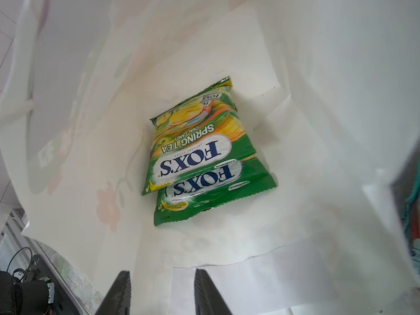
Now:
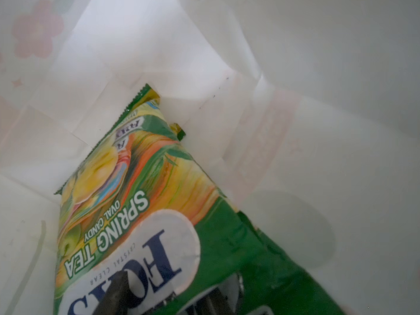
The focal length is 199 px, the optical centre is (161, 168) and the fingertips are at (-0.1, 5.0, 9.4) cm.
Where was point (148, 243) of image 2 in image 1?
[209, 144]
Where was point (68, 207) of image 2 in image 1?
[165, 125]
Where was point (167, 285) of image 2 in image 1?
[213, 158]
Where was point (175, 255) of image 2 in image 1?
[220, 148]
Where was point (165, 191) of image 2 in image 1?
[223, 127]
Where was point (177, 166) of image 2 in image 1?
[232, 119]
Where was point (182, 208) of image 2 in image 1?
[228, 135]
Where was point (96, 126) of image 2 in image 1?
[188, 88]
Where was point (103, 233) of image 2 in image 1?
[185, 139]
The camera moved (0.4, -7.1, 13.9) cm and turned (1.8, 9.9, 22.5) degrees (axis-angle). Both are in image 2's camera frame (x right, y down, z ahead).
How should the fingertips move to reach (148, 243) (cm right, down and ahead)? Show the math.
Match in image 1: (209, 144)
Lens distortion: small, but non-square pixels can throw off triangulation
Estimated depth ≈ 9.5 cm
Right of the camera ≈ -0.6 cm
Down from the camera ≈ 3.4 cm
From the fingertips = (right, down, depth) - fingertips = (-0.6, 3.4, 9.5) - (-0.1, 5.0, 9.4) = (-0.5, -1.6, 0.1) cm
Would closing now pinch that exact spot? maybe
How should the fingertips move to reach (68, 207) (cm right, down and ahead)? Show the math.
Match in image 1: (165, 125)
Lens distortion: small, but non-square pixels can throw off triangulation
Estimated depth ≈ 15.7 cm
Right of the camera ≈ -7.3 cm
Down from the camera ≈ 2.9 cm
From the fingertips = (right, down, depth) - fingertips = (-7.3, 2.9, 15.7) - (-0.1, 5.0, 9.4) = (-7.2, -2.1, 6.3) cm
Would closing now pinch that exact spot? no
